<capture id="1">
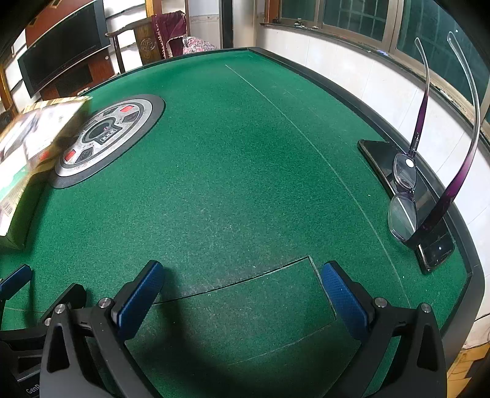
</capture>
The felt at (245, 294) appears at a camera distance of 11 centimetres.
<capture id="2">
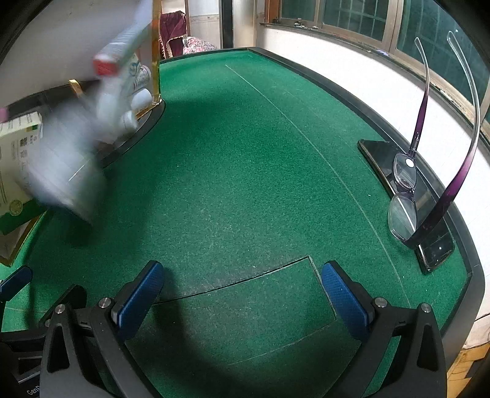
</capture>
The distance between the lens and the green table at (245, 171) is 16 centimetres.
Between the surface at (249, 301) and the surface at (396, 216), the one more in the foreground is the surface at (249, 301).
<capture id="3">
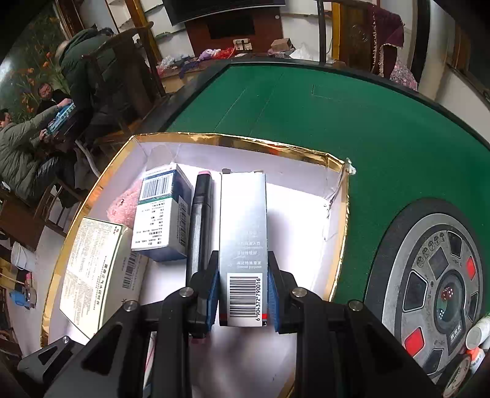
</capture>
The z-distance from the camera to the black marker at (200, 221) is 14 centimetres.
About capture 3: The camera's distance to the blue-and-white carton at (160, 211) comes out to 13 centimetres.
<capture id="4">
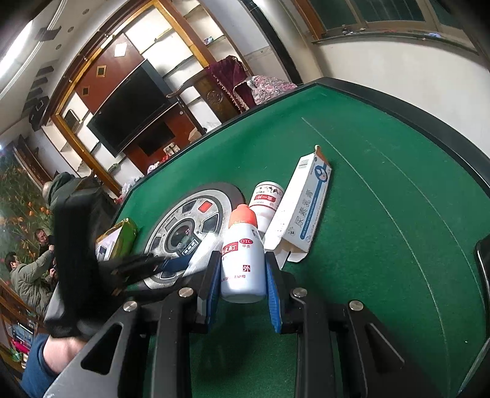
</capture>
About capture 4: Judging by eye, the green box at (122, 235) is 34 centimetres from the camera.
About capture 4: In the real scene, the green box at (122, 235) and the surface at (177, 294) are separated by 35 centimetres, point to point.
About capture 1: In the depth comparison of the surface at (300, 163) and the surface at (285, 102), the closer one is the surface at (300, 163).
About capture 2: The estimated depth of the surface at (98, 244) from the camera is 12 centimetres.
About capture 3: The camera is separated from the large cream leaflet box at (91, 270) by 11 centimetres.
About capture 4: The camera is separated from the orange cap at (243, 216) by 13 centimetres.
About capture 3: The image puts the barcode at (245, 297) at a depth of 10 centimetres.
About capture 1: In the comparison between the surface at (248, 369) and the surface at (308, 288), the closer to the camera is the surface at (248, 369).
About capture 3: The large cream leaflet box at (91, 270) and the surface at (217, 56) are 219 centimetres apart.
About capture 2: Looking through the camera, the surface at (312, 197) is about 15 centimetres away.
